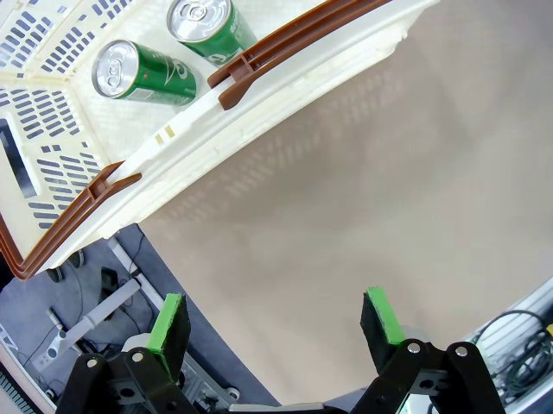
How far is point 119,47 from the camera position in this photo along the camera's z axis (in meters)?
0.211

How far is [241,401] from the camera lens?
61.81 inches

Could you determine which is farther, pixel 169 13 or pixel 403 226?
pixel 403 226

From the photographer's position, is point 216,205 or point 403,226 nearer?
point 403,226

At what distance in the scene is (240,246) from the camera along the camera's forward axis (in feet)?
1.231

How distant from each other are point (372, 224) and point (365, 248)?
1.18 inches

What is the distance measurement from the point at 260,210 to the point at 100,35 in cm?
31.9

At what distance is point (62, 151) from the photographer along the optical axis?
30.4 cm

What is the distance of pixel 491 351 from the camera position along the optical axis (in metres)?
0.493

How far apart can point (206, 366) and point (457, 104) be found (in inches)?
66.08

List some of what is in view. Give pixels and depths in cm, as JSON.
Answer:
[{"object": "brown handle", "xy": [260, 63], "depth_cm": 13.2}]

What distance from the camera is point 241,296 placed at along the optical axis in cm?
39.2

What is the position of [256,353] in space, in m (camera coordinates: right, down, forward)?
(-0.027, 0.198, 0.411)

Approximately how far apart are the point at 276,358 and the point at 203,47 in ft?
1.275

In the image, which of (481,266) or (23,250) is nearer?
(23,250)

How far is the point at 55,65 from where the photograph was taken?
0.307 m

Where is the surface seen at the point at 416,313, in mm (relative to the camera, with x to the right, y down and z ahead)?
(180, 129, 360)

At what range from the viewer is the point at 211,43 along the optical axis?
0.206 metres
